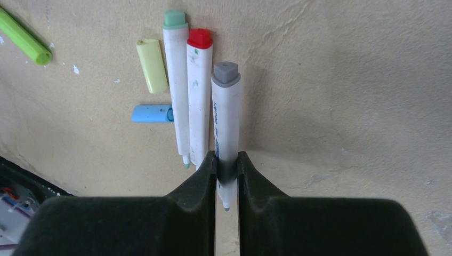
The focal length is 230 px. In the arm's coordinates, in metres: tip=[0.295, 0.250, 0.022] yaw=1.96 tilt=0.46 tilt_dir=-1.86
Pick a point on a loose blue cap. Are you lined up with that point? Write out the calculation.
Loose blue cap: pixel (151, 113)
Spot straight below the gripper: (233, 145)
Error right in the picture ≈ -0.055 m
Error up in the picture ≈ 0.019 m
Picture right, in the arm's axes = (cos(yaw), sin(yaw)) = (cos(1.96), sin(1.96)) = (-0.379, 0.925)
Picture up, in the arm's axes = (-sin(yaw), cos(yaw)) = (-0.925, -0.379)
Move = error right × picture right + error up × picture up = -0.055 × (-0.379, 0.925) + 0.019 × (-0.925, -0.379) = (0.003, -0.058) m
Goal = tip + move = (0.295, 0.250) + (0.003, -0.058) = (0.298, 0.192) m
Distance to move = √(0.003² + (-0.058)²) = 0.058 m
Lined up (within 0.02 m)? 0.058 ≥ 0.02, so no
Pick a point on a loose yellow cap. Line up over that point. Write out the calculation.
Loose yellow cap: pixel (151, 65)
Spot straight below the gripper: (233, 145)
Error right in the picture ≈ -0.044 m
Error up in the picture ≈ 0.055 m
Picture right, in the arm's axes = (cos(yaw), sin(yaw)) = (cos(1.96), sin(1.96)) = (-0.379, 0.925)
Picture up, in the arm's axes = (-sin(yaw), cos(yaw)) = (-0.925, -0.379)
Move = error right × picture right + error up × picture up = -0.044 × (-0.379, 0.925) + 0.055 × (-0.925, -0.379) = (-0.034, -0.062) m
Goal = tip + move = (0.295, 0.250) + (-0.034, -0.062) = (0.261, 0.188) m
Distance to move = √((-0.034)² + (-0.062)²) = 0.071 m
Lined up to begin with (within 0.02 m)? 0.071 ≥ 0.02, so no
